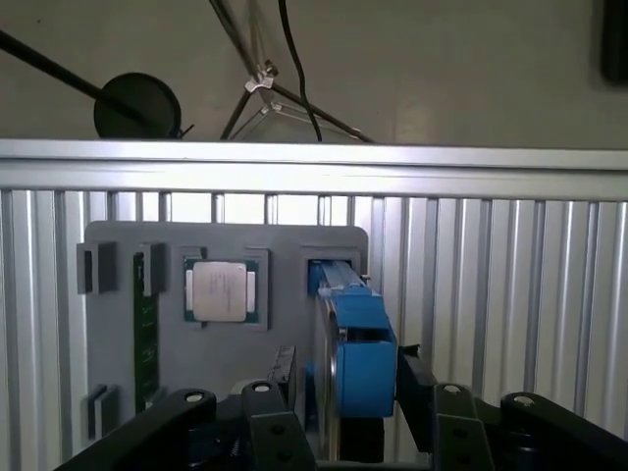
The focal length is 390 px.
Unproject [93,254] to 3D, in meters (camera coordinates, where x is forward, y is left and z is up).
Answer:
(0.257, 0.147, -0.009)

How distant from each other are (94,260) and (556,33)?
129.1 cm

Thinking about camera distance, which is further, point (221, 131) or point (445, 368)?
point (221, 131)

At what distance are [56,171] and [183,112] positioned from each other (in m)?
0.846

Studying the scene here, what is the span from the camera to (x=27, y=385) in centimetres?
28.9

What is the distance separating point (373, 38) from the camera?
1063 millimetres

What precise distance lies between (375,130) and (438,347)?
0.869 m

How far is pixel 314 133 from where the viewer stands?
1.032 meters

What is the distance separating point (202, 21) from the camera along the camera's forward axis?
105.3 cm

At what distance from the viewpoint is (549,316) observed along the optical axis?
289 mm

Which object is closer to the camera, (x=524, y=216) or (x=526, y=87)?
(x=524, y=216)

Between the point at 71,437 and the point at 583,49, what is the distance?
1386 millimetres

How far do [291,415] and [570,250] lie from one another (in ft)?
0.915

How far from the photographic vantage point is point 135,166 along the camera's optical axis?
0.283 metres

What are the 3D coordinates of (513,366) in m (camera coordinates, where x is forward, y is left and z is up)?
(0.290, -0.150, -0.094)

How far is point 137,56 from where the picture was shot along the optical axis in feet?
3.453

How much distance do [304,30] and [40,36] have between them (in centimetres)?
72.2

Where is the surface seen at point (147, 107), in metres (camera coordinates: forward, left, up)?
(1.015, 0.436, 0.351)

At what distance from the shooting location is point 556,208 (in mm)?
287

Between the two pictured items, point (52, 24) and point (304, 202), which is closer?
point (304, 202)

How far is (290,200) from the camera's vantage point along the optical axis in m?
0.286
